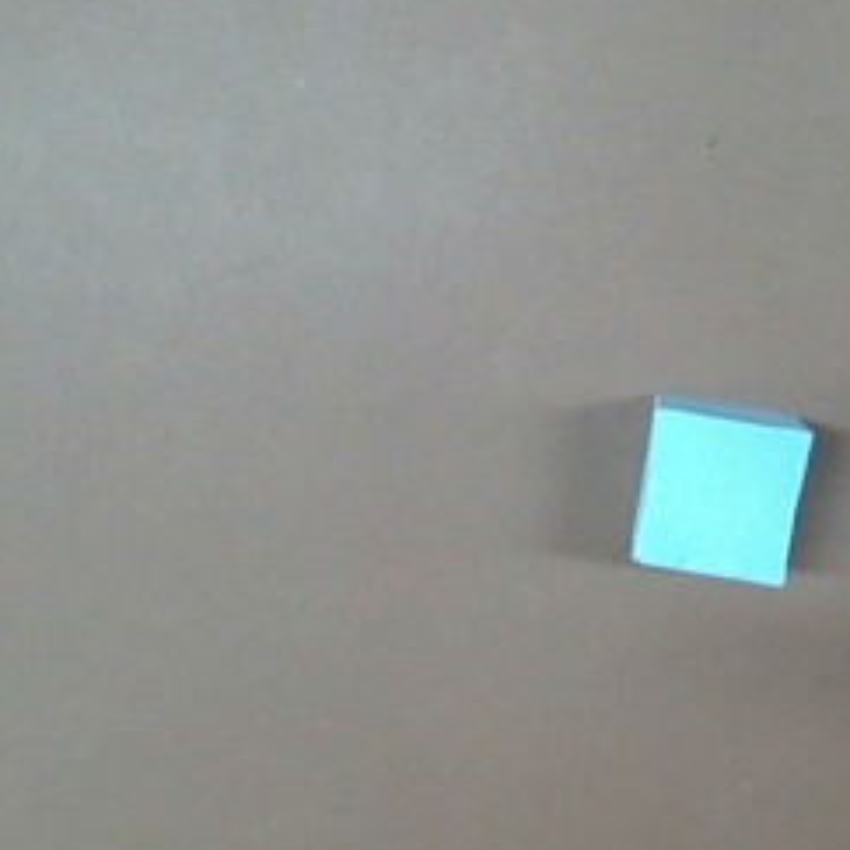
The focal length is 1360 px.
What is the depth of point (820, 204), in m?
0.55
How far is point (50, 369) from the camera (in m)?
0.57
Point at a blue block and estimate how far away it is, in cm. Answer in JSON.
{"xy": [725, 470], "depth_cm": 50.6}
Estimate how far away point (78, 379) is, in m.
0.57
